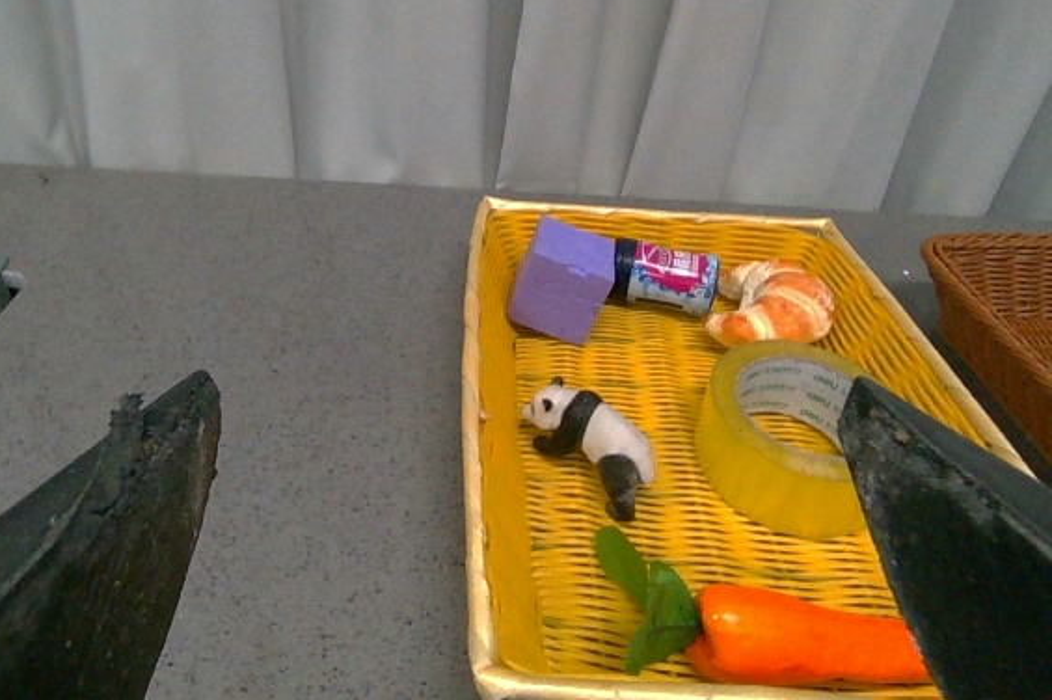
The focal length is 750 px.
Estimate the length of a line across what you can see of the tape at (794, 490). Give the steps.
Physical span ~ 11.6 cm
Edges: (780, 341), (780, 529)
Span in pixels = 529 - 341 = 188 px
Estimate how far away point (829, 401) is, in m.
0.46
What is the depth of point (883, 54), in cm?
65.5
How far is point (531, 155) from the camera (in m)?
0.71
